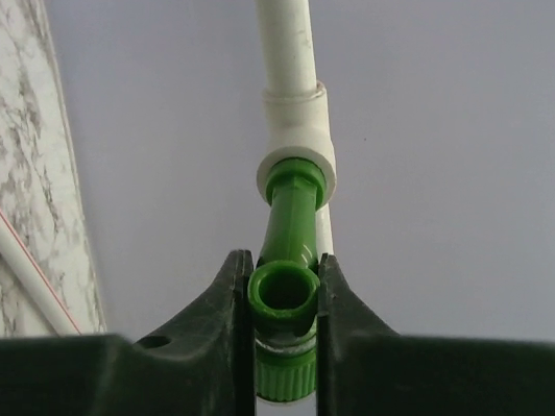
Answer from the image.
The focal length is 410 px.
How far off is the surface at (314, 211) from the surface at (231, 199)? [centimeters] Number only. 55.4
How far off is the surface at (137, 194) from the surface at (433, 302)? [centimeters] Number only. 54.8
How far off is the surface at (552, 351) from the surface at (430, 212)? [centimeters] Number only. 69.1
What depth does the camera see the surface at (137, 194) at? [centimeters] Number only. 72.1
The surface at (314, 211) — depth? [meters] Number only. 0.166
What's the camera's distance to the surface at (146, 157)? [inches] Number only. 28.1
